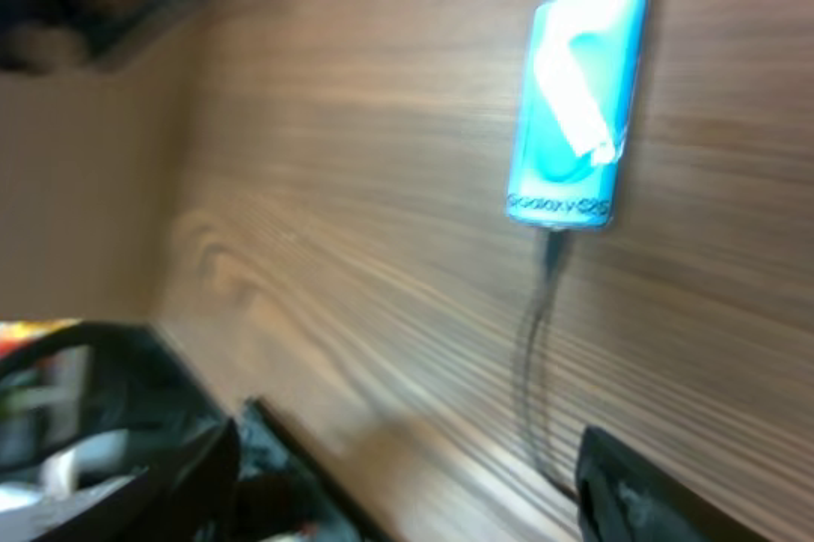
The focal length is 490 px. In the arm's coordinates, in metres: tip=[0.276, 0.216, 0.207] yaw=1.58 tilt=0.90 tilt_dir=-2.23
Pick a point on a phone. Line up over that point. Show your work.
Phone: pixel (585, 39)
Where the gripper would land: (707, 362)
Error right in the image ≈ -0.057 m
Error up in the image ≈ 0.193 m
Image right, in the arm's axes = (cos(yaw), sin(yaw)) = (cos(1.58), sin(1.58)) = (-0.009, 1.000)
Image up, in the arm's axes = (-sin(yaw), cos(yaw)) = (-1.000, -0.009)
Move = error right · image right + error up · image up = -0.057 · (-0.009, 1.000) + 0.193 · (-1.000, -0.009) = (-0.192, -0.059) m
Target = tip + move = (0.276, 0.216) + (-0.192, -0.059) = (0.084, 0.157) m
Distance to move = √((-0.192)² + (-0.059)²) = 0.201 m
Lined up to begin with (within 0.02 m)? 0.201 ≥ 0.02, so no
